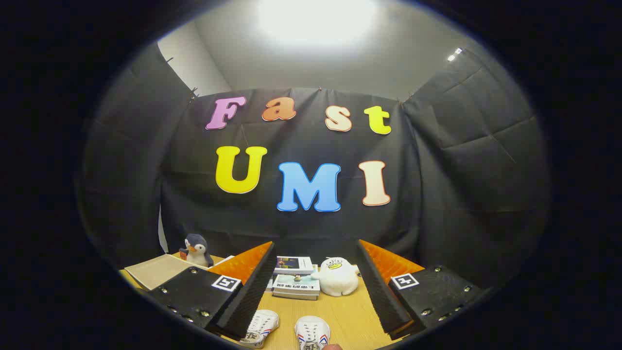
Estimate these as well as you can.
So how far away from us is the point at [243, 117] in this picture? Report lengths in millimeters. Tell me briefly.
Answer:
About 939 millimeters.
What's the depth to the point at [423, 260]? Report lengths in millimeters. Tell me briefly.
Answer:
Depth: 679 millimeters.
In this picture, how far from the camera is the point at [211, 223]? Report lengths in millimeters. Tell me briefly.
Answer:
Looks like 801 millimeters.
